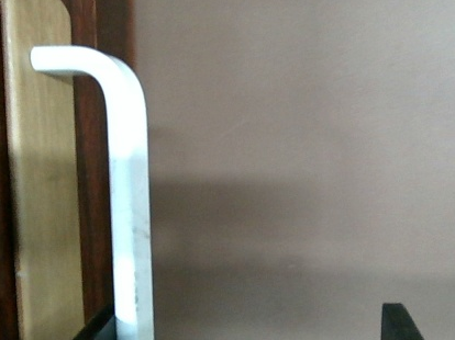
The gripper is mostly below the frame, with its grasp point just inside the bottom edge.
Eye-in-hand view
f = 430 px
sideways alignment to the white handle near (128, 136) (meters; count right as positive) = -0.03
